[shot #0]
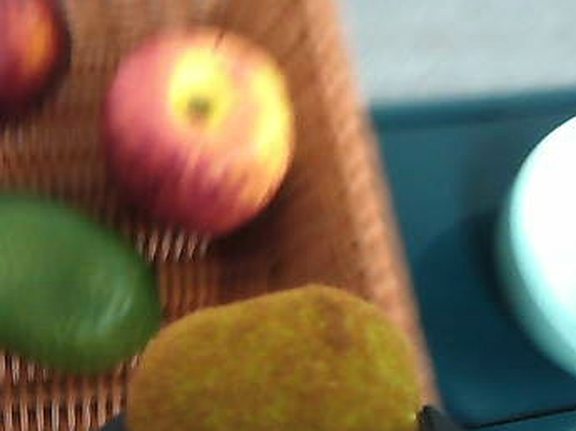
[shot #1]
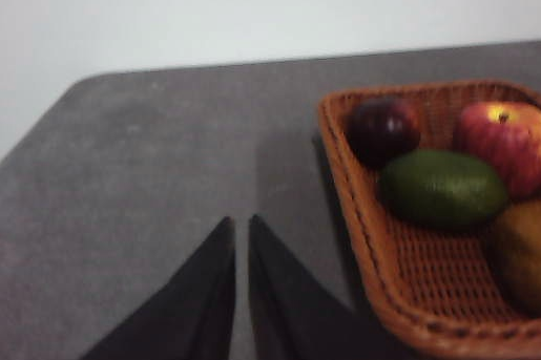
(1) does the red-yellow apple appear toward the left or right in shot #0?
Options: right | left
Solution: left
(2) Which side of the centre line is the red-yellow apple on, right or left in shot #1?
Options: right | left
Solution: right
